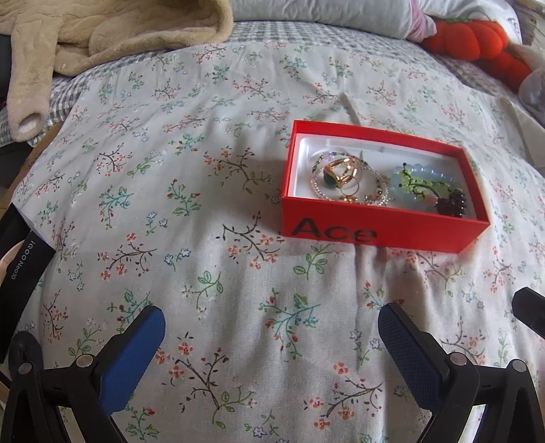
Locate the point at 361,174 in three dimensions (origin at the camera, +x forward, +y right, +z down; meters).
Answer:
(0.209, 0.078, -0.049)

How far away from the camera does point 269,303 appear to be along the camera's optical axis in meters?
0.189

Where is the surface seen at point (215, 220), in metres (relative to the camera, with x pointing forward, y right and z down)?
(0.221, -0.051, -0.008)

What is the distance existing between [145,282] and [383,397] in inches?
8.26

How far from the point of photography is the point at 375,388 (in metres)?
0.147

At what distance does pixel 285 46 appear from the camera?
363 millimetres

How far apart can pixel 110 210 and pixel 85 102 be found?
40.3cm

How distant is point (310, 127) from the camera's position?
219 millimetres

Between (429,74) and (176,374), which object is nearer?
(176,374)

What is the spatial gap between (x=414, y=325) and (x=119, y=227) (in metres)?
0.253

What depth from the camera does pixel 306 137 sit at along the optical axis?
22.3 centimetres

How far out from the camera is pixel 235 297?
0.623 feet

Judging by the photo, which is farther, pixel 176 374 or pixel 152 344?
pixel 176 374

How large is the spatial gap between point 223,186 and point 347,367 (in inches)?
7.72

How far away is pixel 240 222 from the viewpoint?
222 mm

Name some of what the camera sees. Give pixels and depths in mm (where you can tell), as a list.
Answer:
- thin beaded chain [375,197]
- pale blue bead bracelet [426,174]
- open red box [382,231]: 189 mm
- black phone box [20,269]

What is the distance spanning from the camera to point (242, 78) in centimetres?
37.2

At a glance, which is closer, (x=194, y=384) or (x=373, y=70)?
(x=194, y=384)
